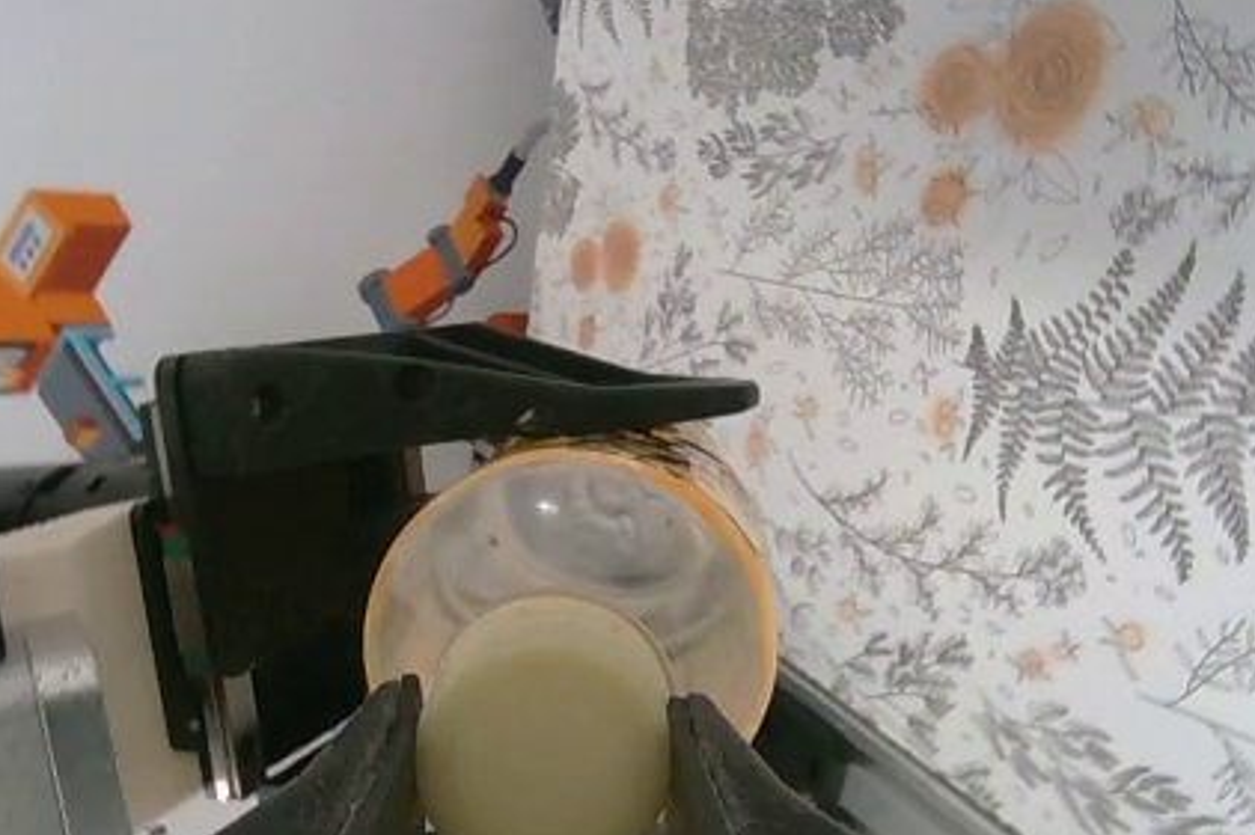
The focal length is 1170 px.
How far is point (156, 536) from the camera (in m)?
0.218
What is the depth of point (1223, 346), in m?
0.341
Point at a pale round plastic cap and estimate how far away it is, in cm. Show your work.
Location: (542, 768)
Edge pixels: (421, 738), (667, 746)
Apparent size = sqrt((667 - 421)^2 + (746 - 738)^2) = 246 px
True size: about 2.7 cm
Depth = focal length * true size / apparent size = 1170 * 2.7 / 246 = 12.8 cm
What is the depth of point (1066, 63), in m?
0.380
